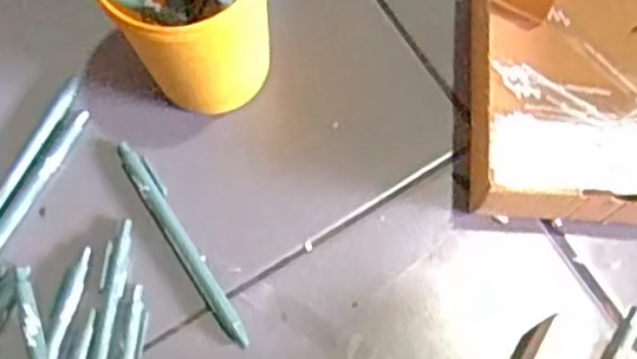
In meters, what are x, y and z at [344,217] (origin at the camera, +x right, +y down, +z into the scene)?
(0.016, 0.023, 0.463)

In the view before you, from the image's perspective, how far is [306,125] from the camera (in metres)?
0.485

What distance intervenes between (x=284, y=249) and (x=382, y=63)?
13.6 cm

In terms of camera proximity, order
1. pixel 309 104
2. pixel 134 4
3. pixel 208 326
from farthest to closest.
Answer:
pixel 309 104, pixel 208 326, pixel 134 4

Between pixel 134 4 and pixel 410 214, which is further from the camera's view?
pixel 410 214

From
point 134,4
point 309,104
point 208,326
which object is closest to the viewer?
point 134,4

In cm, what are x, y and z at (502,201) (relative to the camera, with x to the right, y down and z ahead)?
(10.2, 1.2, 42.4)

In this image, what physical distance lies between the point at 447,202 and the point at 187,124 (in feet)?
0.549

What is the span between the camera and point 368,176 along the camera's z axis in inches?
18.57

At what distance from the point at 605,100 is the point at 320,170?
182 millimetres

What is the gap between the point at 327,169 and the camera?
0.475m

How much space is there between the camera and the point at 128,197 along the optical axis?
18.31 inches

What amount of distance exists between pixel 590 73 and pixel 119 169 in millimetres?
301

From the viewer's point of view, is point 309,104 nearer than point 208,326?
No

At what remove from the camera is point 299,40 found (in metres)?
0.499

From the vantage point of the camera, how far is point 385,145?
47.8 cm

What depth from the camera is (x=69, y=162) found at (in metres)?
0.475

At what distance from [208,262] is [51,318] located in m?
0.093

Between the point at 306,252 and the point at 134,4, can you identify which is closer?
the point at 134,4

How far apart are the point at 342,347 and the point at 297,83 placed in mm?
168

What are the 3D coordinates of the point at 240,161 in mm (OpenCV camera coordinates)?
(-48, -11, 476)

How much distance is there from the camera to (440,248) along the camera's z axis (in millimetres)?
455

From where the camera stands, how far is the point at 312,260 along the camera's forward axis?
45.6cm
